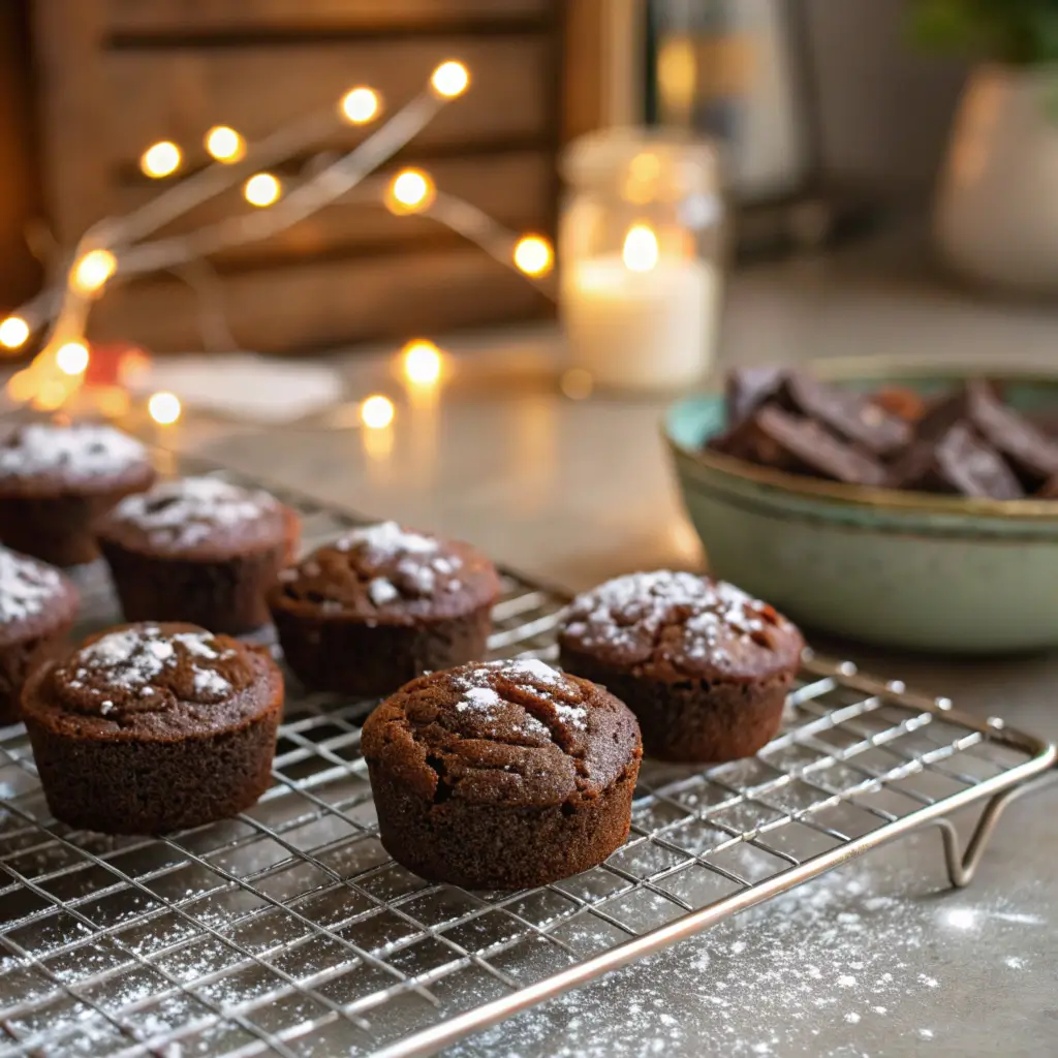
### Please estimate how far the chocolate muffin @ <501, 775> lies from the glass candle jar @ <642, 258>.
a. 23.4cm
b. 48.6cm
b.

### How long does the glass candle jar measure from end to end?
a. 18.0cm
b. 11.4cm
c. 28.5cm
b.

### gripper aperture needed for the chocolate muffin @ <501, 775>?
a. 7.0cm
b. 11.9cm
a.

### Pick the farther one: the chocolate shard @ <803, 447> or the chocolate muffin @ <501, 775>.
a. the chocolate shard
b. the chocolate muffin
a.

### Compute the depth of the glass candle jar in camera coordinates.
a. 108.0cm
b. 52.0cm
c. 224.5cm
a.

### how long is the thing, the chocolate shard @ <803, 447>
a. 0.9cm
b. 1.6cm
c. 5.0cm
d. 2.8cm
c.

